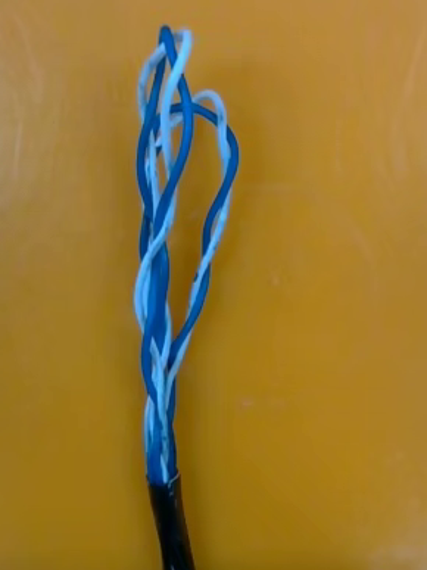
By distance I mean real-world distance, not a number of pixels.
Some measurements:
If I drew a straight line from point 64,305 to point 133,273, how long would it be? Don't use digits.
one centimetre

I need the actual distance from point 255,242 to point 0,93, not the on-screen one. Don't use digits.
four centimetres

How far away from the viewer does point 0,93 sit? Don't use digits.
eight centimetres

